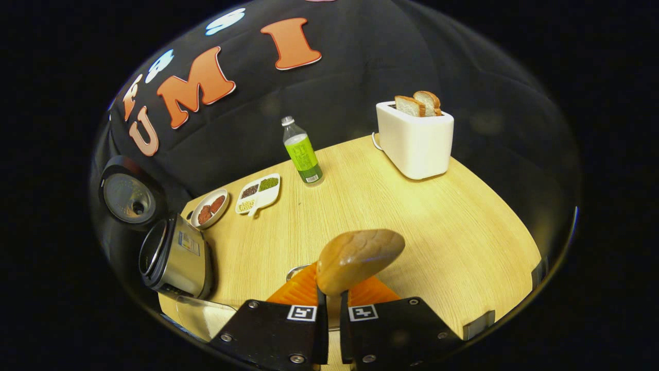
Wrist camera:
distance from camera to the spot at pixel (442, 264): 18.6cm.
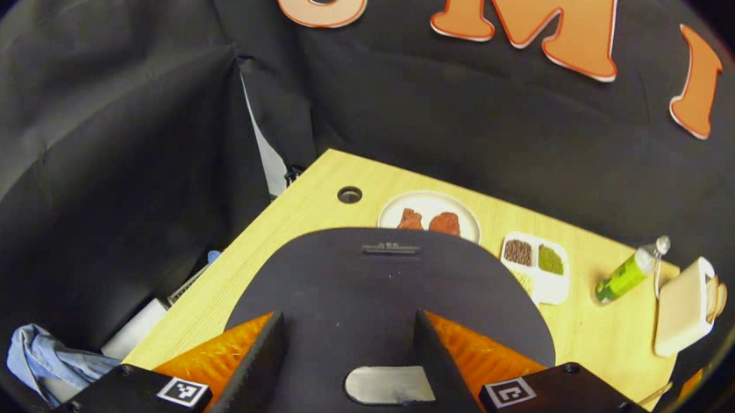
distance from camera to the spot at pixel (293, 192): 64.9cm.
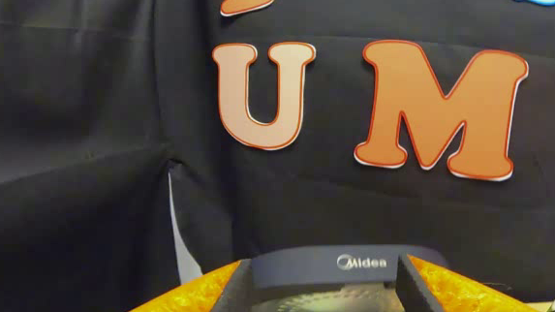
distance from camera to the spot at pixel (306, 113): 72.4cm.
